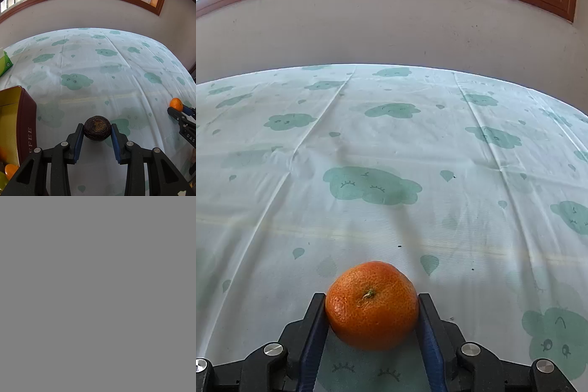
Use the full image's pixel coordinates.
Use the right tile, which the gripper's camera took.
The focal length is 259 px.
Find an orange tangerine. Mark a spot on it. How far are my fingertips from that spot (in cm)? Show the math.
Where the fingertips would meet: pixel (372, 304), depth ≈ 12.9 cm
Orange tangerine: pixel (372, 304), depth ≈ 9.7 cm
Forward = object depth − fingertip depth = 9.7 − 12.9 = -3.2 cm
Right of the fingertips ≈ 0.0 cm
Down from the fingertips ≈ -0.9 cm
Distance = √(forward² + right² + down²) = √((-3.2)² + 0.0² + (-0.9)²) = 3.3 cm
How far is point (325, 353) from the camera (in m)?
0.113
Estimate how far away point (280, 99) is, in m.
0.318
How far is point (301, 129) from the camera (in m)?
0.251
